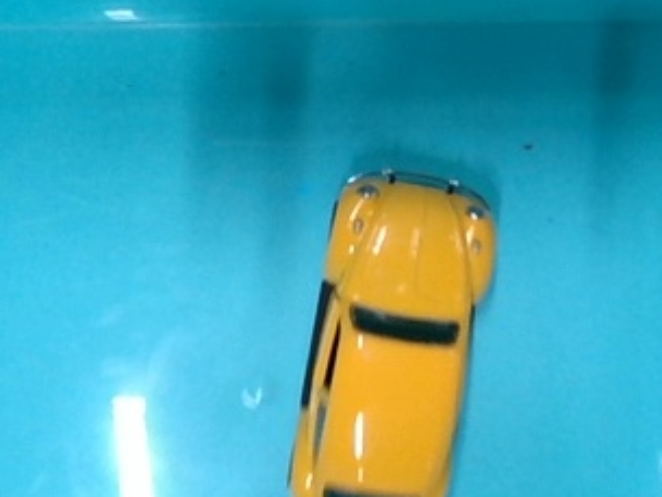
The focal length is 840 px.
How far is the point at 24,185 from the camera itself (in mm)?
259

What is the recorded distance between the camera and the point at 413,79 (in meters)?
0.257

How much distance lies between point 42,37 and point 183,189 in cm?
6.0

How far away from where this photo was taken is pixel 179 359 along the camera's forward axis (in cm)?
26.5

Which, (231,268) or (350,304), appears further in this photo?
(231,268)

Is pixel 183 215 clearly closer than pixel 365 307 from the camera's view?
No

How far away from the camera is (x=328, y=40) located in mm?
255

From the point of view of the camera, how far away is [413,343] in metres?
0.230

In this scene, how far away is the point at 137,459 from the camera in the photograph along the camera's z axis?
26.8 centimetres

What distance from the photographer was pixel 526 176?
261 millimetres

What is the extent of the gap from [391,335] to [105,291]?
92 millimetres

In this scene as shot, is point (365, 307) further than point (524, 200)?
No

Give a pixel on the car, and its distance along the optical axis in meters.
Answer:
[391,359], 0.230 meters

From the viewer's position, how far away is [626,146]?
0.261 m

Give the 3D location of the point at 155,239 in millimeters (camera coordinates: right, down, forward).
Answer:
(-53, -3, 262)

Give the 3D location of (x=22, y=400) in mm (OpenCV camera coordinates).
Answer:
(-93, 46, 266)

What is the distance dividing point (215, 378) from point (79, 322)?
0.045m

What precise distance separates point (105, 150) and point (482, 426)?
0.146m
